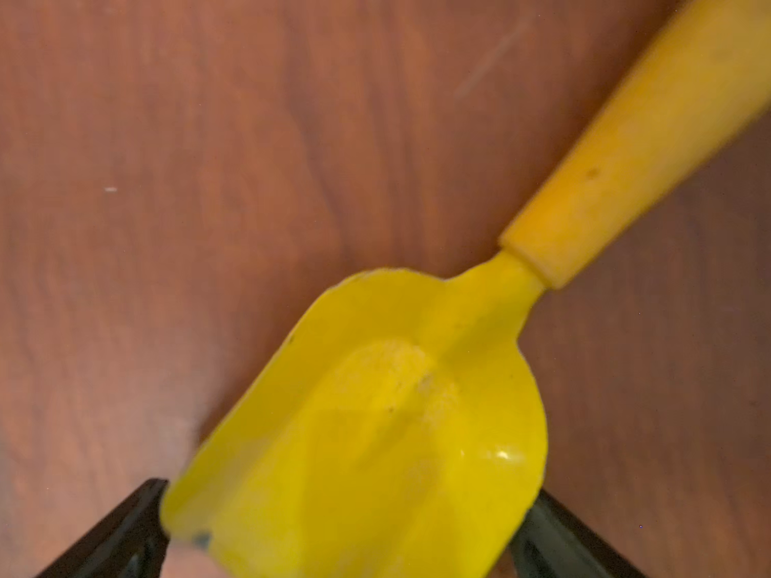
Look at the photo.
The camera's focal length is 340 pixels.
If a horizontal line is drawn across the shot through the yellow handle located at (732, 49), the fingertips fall below it.
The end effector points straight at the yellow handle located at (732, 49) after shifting 7.5 cm right and 9.9 cm up.
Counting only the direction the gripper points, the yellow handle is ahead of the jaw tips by 1.8 cm.
